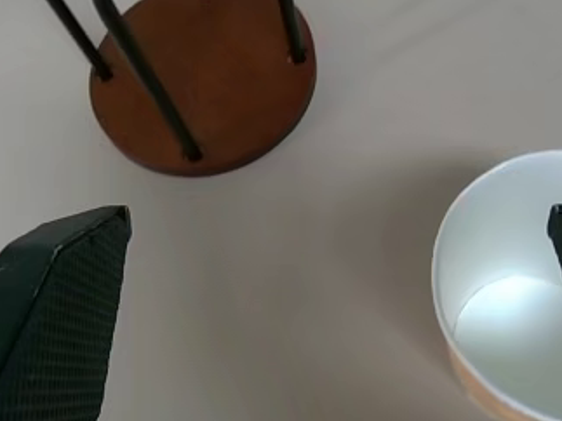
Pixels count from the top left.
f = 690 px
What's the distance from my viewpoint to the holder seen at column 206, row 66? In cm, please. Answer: 31.5 centimeters
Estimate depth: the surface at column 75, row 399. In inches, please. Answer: 3.1 inches
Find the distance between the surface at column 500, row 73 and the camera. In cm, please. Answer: 29.6 centimeters
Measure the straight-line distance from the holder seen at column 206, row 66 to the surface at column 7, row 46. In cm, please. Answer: 11.3 centimeters
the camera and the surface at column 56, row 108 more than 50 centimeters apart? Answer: no
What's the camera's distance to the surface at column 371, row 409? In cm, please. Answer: 25.4 centimeters
